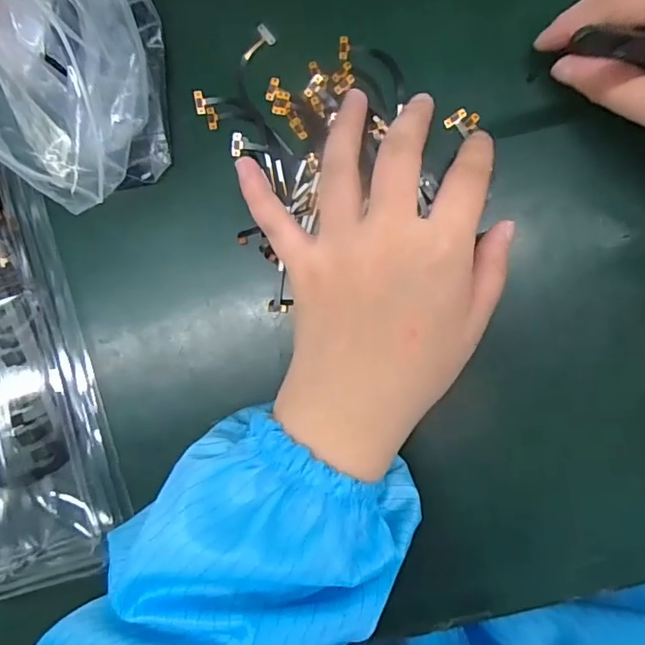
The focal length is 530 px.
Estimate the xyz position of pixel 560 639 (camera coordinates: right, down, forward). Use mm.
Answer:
(113, 150, 254)

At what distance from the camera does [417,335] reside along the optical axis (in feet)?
0.643

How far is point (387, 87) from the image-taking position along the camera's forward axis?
250 mm

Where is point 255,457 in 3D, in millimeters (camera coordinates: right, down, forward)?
(-25, 50, 199)

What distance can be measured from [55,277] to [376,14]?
201 millimetres

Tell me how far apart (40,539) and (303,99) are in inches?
9.73

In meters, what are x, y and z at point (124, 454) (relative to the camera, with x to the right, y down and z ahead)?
(-0.096, 0.064, 0.256)

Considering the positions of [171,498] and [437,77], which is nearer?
[171,498]

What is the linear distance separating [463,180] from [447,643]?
239 millimetres

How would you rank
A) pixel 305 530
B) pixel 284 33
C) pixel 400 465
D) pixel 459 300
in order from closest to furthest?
1. pixel 305 530
2. pixel 459 300
3. pixel 400 465
4. pixel 284 33

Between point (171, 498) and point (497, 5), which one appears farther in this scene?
point (497, 5)

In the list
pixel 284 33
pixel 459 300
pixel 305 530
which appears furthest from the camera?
pixel 284 33

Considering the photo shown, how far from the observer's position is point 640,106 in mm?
213

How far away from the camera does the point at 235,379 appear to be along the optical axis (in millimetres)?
255

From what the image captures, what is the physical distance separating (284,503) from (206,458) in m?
0.038

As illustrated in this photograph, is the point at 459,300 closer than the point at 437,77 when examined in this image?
Yes

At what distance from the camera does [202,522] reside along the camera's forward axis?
0.612ft

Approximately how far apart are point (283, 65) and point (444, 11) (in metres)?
0.082

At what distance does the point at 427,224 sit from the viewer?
20.5 centimetres

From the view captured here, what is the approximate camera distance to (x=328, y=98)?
25.1 centimetres

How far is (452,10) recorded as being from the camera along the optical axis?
0.821 ft

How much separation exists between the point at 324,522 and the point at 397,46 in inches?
8.53

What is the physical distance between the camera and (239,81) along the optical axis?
0.837ft
